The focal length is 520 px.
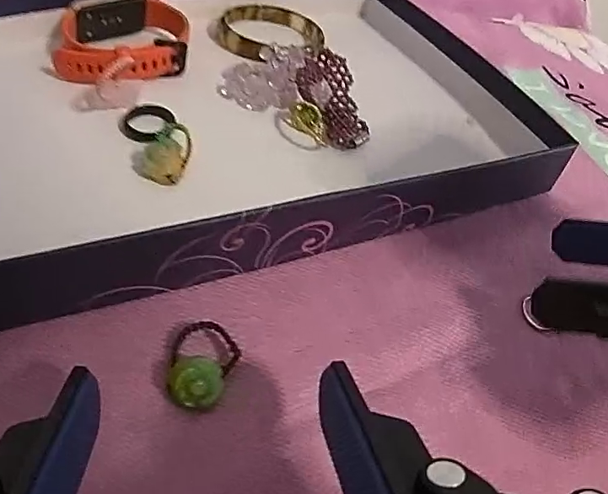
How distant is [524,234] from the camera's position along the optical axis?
220 mm

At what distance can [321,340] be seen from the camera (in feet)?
0.523

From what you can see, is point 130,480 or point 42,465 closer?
point 42,465

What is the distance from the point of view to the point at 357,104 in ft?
0.837

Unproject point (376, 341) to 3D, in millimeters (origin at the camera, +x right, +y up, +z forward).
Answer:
(24, -30, 164)

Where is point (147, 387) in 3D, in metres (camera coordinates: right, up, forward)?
(-0.042, -0.039, 0.135)

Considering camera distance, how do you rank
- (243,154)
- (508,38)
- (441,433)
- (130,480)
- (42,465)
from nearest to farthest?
1. (42,465)
2. (130,480)
3. (441,433)
4. (243,154)
5. (508,38)

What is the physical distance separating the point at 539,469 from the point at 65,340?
0.503 ft

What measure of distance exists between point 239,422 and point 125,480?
3.5 centimetres

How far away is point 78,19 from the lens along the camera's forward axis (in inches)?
9.00

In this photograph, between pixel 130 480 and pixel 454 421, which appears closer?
pixel 130 480

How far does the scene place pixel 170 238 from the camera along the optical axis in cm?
13.7

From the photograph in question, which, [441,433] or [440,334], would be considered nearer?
[441,433]

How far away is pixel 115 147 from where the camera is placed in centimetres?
19.3

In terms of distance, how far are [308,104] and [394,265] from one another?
8.6cm

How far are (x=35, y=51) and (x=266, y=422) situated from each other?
0.217m

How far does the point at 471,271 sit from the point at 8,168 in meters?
0.183

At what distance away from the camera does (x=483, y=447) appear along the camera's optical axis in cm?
14.7

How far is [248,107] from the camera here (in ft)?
0.752

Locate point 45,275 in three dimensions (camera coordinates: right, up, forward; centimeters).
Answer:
(-6.7, -0.8, 12.4)

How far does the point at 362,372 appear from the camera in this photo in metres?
0.155

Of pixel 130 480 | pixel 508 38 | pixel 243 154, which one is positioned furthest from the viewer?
pixel 508 38

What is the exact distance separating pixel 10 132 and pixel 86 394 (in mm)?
136
